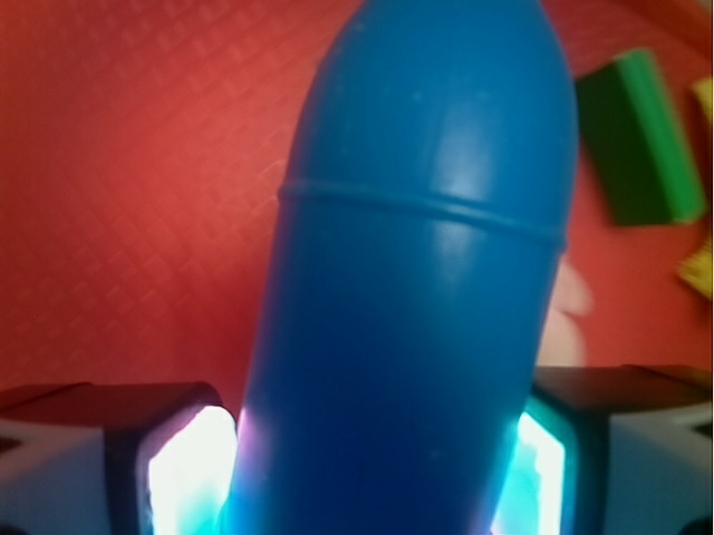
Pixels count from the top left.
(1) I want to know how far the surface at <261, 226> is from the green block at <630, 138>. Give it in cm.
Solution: 13.1
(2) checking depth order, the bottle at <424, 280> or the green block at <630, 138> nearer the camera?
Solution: bottle
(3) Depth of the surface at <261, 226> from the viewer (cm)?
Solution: 12.5
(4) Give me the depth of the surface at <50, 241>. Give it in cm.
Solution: 11.6
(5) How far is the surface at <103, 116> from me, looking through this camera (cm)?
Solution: 11.3
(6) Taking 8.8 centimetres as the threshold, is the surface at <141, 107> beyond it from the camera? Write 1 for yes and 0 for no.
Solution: 1
